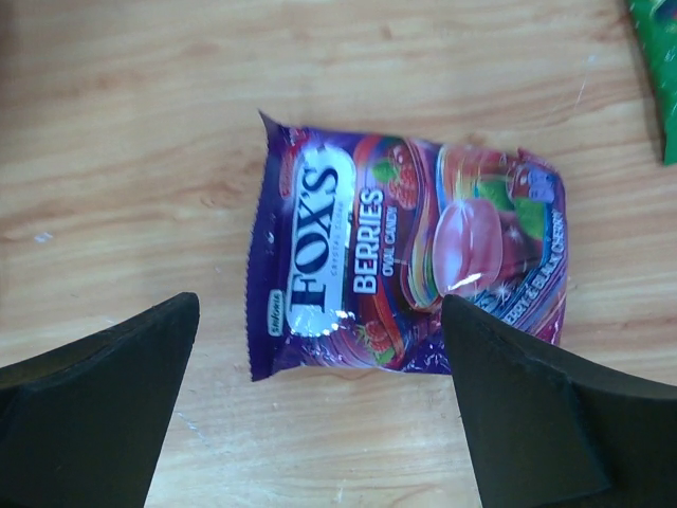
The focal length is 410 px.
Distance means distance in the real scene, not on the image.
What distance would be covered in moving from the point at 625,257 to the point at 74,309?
0.311 m

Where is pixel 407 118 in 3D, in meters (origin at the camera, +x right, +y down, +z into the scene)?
(0.042, -0.077, 0.237)

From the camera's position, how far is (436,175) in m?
0.206

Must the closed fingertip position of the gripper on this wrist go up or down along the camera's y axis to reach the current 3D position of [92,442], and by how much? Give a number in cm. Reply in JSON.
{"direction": "down", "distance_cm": 2.1}

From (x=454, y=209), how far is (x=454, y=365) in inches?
3.42

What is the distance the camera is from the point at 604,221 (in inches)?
8.85

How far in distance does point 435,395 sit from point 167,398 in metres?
0.145

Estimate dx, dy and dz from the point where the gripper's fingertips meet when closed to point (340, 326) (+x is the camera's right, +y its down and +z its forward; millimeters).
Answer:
(9, 17, 50)

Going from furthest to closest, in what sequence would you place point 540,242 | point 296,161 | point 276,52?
1. point 276,52
2. point 296,161
3. point 540,242

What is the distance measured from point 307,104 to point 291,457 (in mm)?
199

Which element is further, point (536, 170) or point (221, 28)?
point (221, 28)

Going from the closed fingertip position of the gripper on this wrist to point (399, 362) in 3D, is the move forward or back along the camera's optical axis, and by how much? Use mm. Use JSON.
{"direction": "forward", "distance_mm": 50}

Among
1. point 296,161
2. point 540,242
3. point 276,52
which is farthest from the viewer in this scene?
point 276,52

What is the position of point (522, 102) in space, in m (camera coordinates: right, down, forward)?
(0.107, -0.086, 0.235)

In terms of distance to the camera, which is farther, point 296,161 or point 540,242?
point 296,161

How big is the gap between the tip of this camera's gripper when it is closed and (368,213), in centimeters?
7.1

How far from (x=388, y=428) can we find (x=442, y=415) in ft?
0.097

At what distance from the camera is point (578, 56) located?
23.6 cm

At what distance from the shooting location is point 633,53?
23.4cm

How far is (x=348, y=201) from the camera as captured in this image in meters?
0.207

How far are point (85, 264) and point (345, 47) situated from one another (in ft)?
0.656

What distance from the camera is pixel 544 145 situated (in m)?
0.231

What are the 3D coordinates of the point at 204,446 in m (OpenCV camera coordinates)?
(-0.072, 0.106, 0.224)

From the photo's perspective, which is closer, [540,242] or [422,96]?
[540,242]

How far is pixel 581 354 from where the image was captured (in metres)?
0.218

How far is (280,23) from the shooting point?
9.76 inches

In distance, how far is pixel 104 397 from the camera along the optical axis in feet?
0.297
